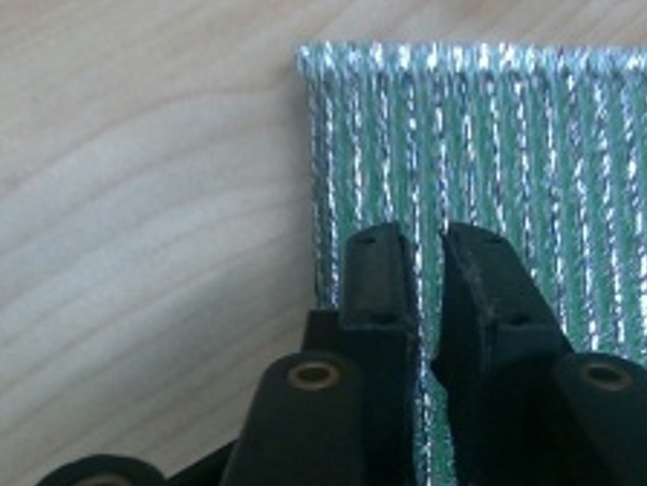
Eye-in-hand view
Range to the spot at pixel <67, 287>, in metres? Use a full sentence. Measured from the camera, the spot at pixel <67, 287> is 0.149 metres away.
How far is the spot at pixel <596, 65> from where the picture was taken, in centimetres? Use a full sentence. The camera is separated from the spot at pixel <596, 65> by 15.2 centimetres.
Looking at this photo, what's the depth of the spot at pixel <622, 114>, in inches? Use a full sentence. From where the picture was taken, the spot at pixel <622, 114> is about 5.9 inches away.
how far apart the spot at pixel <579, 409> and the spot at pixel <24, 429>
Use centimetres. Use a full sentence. The estimated distance from the spot at pixel <24, 429> to the spot at pixel <579, 409> is 12.4 centimetres.
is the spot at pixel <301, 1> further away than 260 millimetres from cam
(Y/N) N
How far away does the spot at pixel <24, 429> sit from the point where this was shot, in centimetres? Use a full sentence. The spot at pixel <24, 429> is at a depth of 14.2 centimetres.
